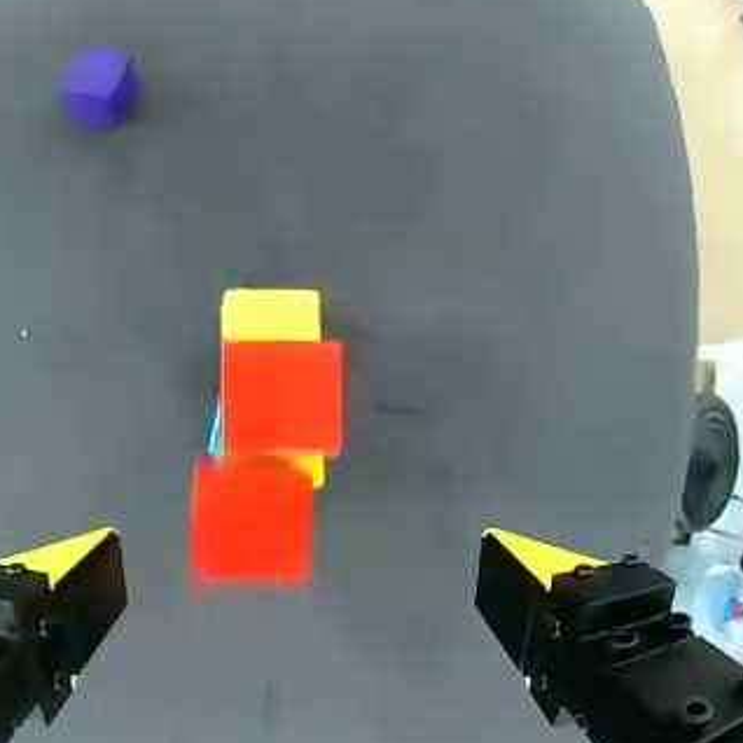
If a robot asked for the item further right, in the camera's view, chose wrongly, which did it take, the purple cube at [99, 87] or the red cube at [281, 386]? The purple cube.
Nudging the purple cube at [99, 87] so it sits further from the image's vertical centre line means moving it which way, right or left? Left.
